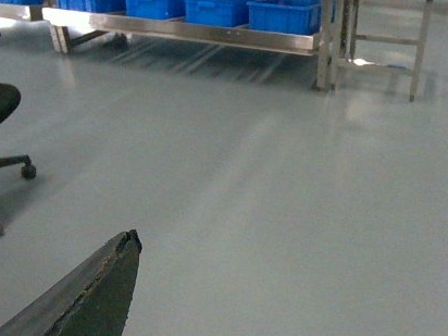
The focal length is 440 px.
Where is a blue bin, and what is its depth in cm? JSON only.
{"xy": [285, 13], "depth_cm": 237.2}
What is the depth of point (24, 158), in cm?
181.0
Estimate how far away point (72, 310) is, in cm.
7.2
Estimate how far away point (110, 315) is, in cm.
8.5
